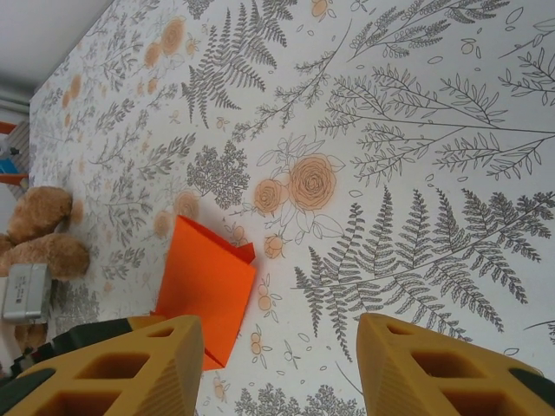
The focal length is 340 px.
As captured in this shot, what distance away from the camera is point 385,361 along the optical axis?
0.236 feet

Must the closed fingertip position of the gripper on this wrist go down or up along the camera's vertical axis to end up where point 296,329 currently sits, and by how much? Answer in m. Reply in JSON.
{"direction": "down", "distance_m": 0.054}

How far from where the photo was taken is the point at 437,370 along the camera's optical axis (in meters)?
0.074

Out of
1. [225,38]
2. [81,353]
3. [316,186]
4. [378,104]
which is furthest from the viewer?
[225,38]

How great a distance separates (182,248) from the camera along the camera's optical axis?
0.304 meters

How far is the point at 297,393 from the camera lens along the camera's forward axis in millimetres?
240

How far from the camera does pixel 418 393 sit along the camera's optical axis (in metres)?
0.057

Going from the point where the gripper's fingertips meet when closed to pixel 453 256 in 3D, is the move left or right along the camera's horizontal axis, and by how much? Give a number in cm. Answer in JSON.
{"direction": "right", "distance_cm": 9.4}

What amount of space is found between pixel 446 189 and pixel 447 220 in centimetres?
1.7

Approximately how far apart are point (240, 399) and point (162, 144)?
261mm

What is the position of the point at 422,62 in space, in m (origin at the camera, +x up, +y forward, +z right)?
(0.085, 0.200, 0.085)

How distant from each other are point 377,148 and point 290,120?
0.247ft

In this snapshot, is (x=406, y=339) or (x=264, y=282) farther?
(x=264, y=282)

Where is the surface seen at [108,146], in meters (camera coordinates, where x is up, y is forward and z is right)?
(0.080, 0.451, -0.225)

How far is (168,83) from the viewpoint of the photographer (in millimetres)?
369

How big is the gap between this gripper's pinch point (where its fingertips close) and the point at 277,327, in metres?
0.170

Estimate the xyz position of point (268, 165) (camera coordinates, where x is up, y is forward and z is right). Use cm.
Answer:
(3.3, 27.1, -0.8)

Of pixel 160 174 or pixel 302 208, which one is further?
pixel 160 174

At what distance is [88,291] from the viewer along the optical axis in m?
0.463

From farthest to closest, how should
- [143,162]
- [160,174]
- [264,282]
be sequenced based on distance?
[143,162] > [160,174] > [264,282]

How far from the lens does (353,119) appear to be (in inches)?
8.92

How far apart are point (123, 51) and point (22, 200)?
10.17 inches

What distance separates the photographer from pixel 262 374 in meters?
0.261

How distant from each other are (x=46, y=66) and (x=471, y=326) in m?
0.834

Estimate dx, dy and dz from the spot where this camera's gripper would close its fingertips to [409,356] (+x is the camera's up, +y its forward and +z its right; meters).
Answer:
(0.004, -0.025, 0.026)

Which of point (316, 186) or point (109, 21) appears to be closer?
point (316, 186)

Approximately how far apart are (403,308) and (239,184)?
6.32 inches
